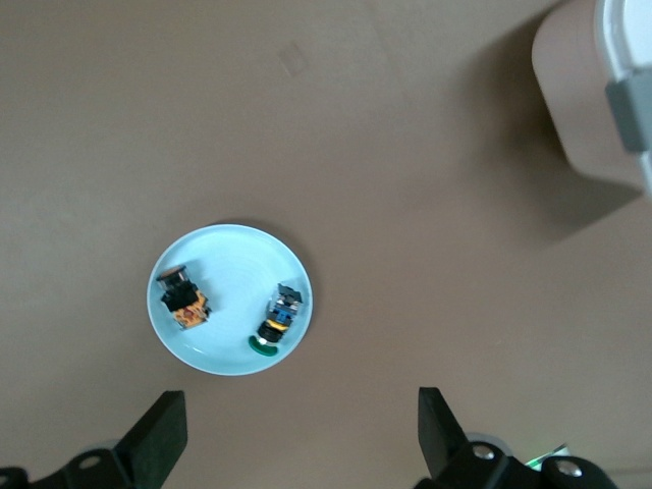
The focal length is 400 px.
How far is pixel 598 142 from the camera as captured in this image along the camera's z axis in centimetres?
37.8

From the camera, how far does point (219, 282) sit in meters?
0.463

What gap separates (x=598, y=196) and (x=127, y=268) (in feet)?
1.889

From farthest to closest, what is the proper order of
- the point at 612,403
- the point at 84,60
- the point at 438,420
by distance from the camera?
the point at 612,403 → the point at 84,60 → the point at 438,420

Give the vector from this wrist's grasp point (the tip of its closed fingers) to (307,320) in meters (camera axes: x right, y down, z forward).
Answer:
(-0.016, 0.022, 0.304)

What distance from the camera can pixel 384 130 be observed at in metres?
0.441

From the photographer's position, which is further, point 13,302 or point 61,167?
point 13,302

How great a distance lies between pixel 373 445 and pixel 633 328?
1.308ft

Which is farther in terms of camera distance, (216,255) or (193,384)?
(193,384)

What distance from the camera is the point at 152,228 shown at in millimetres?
440

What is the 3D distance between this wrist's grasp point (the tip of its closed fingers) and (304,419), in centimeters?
39.7

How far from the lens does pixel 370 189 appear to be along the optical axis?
45.6 cm

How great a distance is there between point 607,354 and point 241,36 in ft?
2.052

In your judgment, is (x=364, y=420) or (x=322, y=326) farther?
(x=364, y=420)

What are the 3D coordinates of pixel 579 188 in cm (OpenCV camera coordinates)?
(31.0, -7.4, 48.5)

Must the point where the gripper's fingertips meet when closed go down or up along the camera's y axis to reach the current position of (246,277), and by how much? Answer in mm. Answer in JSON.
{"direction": "up", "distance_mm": 29}

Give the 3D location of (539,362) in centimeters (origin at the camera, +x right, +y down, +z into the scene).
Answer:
(29.2, 15.7, 54.4)

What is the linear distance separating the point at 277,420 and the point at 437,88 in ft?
1.492

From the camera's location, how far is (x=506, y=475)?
97 mm

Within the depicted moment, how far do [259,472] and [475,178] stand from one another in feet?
1.570

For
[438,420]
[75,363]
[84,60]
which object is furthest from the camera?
[75,363]

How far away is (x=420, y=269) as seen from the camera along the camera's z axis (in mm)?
489

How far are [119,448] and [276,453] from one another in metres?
0.474

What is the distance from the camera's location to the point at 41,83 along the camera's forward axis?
39.1cm

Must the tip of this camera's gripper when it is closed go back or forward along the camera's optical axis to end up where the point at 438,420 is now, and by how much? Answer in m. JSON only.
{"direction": "back", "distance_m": 0.042}

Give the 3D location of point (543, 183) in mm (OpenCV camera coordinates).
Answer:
(261, -79, 478)

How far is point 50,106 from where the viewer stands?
0.397 metres
